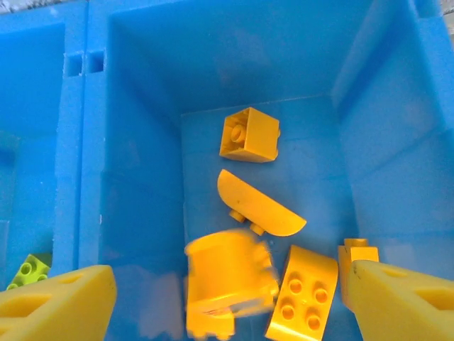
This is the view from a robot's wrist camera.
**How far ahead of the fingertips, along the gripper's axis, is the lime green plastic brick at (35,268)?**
81 millimetres

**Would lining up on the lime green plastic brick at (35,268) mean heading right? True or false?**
false

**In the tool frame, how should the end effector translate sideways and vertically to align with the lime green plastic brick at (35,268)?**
140 millimetres left, 76 millimetres down

